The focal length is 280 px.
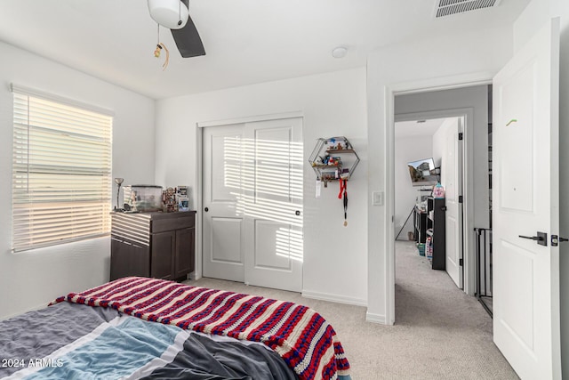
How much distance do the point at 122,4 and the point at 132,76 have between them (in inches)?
53.1

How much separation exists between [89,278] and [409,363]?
3223 mm

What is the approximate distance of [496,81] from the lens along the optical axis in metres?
2.10

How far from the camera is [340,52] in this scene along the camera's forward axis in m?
2.56

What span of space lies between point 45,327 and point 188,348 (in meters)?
0.69

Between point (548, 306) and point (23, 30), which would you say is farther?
point (23, 30)

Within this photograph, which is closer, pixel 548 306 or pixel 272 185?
pixel 548 306

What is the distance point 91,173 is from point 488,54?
3979 mm

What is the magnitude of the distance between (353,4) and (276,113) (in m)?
1.51

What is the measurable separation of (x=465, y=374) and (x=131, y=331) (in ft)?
6.55

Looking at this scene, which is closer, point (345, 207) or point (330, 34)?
point (330, 34)

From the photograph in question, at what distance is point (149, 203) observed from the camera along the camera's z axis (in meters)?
3.46

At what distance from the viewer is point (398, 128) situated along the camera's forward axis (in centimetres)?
589

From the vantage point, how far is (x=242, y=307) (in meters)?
1.47

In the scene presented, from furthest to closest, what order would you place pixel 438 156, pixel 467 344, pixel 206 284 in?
pixel 438 156
pixel 206 284
pixel 467 344

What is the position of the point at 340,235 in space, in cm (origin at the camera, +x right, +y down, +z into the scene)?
(59, 48, 300)

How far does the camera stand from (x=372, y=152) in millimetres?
2559

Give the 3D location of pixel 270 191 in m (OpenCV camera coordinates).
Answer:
(-0.17, 0.02, 3.39)

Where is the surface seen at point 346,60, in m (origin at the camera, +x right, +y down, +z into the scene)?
(0.61, -1.27, 2.78)

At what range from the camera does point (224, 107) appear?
141 inches

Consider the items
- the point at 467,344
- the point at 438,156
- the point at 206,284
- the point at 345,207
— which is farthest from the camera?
the point at 438,156

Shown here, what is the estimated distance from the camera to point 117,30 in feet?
7.33

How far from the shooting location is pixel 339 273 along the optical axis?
2.99 m
